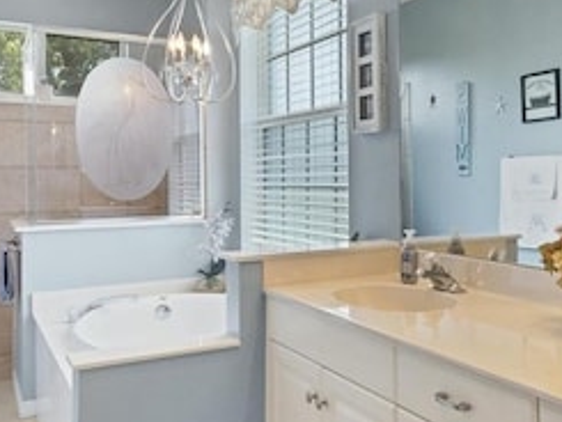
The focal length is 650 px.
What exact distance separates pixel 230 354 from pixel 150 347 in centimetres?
24

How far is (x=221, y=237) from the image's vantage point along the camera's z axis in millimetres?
3929

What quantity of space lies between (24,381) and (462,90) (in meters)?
2.91

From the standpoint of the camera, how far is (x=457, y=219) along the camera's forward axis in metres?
2.15

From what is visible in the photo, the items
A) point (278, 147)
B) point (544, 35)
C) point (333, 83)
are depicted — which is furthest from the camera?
point (278, 147)

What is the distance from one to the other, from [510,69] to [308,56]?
1526mm

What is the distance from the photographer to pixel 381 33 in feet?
8.15

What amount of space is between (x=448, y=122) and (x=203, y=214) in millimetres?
2380

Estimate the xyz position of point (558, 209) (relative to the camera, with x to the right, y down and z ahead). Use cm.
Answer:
(78, 0, 172)

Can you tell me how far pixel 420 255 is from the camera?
225 cm

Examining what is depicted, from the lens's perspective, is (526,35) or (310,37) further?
(310,37)

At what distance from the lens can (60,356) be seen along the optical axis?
8.84 feet

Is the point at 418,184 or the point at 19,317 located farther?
the point at 19,317

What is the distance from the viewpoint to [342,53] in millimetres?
2824

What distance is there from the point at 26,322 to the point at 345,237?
6.49 ft

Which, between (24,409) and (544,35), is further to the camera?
(24,409)

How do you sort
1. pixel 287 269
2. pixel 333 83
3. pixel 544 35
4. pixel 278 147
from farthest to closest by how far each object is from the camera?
1. pixel 278 147
2. pixel 333 83
3. pixel 287 269
4. pixel 544 35

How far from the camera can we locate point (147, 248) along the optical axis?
418 centimetres

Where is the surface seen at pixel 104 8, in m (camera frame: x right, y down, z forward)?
(-1.27, -1.54, 5.15)

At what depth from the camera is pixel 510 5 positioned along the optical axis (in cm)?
187

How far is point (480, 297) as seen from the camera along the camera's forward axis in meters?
1.93

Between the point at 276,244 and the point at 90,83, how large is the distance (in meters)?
1.75

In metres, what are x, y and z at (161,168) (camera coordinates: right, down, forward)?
(-0.76, -0.30, 4.63)
